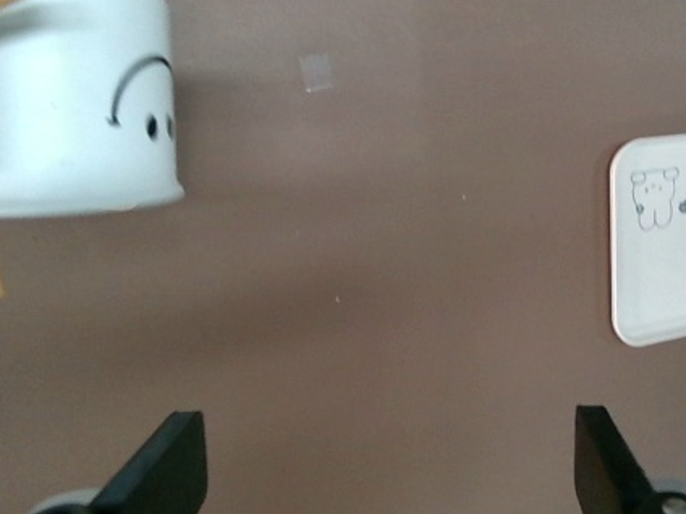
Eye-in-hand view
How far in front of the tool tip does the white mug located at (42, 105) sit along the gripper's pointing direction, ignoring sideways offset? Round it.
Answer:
That'd be 0.08 meters.
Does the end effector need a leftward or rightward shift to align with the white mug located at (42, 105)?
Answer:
Left!
